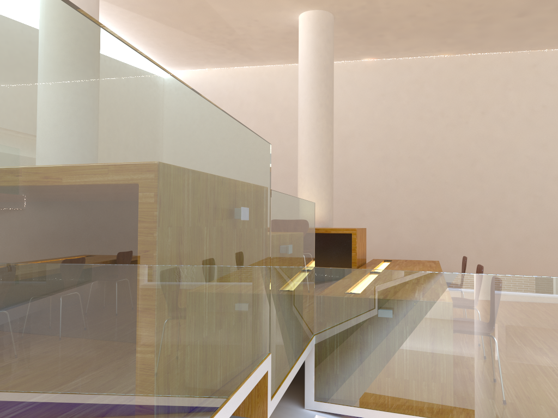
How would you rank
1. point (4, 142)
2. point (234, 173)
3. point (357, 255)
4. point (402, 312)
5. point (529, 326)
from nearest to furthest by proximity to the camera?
point (4, 142)
point (234, 173)
point (529, 326)
point (402, 312)
point (357, 255)

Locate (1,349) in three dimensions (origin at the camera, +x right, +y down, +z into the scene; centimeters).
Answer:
(-30, 15, 53)

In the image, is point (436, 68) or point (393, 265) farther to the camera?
point (436, 68)

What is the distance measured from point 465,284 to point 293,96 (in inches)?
218

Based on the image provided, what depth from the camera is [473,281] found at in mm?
2495

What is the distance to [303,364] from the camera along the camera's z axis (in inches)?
146

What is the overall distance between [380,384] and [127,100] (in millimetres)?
2328

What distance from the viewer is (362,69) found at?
7.25 metres

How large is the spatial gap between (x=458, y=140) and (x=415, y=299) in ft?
15.8

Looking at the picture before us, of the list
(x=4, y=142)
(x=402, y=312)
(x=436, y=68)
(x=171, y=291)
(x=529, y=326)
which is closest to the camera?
(x=4, y=142)

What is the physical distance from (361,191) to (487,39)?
2615 mm

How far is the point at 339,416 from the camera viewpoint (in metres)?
2.75

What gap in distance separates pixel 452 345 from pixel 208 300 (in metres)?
1.81

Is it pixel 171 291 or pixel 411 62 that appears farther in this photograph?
pixel 411 62

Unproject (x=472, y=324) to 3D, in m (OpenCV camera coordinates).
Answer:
(1.00, 0.59, 2.49)

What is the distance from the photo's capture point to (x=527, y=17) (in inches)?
223

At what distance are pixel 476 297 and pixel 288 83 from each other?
225 inches

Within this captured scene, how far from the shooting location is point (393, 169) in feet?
23.2

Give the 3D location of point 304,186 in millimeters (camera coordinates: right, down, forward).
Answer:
(297, -265, 5670)

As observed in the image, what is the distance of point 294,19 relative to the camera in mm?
5952

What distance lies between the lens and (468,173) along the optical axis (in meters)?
6.76

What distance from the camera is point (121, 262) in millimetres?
770

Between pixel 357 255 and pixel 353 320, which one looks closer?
pixel 353 320
